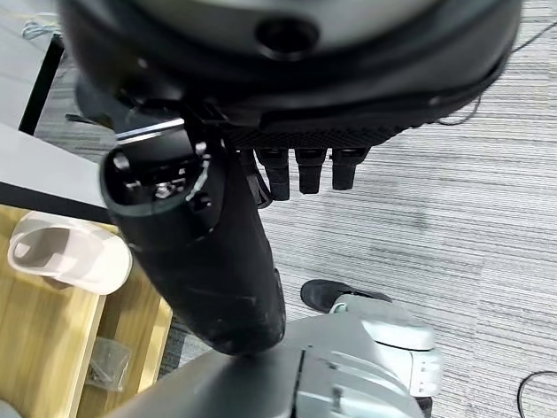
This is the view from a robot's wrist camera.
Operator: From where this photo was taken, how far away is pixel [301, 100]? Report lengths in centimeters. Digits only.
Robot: 5.6
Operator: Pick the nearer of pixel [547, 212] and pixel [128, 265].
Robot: pixel [128, 265]
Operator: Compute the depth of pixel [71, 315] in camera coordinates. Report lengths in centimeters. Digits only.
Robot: 42.7
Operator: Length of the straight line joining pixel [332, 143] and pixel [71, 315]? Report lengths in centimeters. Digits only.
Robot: 53.2
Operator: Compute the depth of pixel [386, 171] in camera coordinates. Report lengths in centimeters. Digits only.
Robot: 62.7
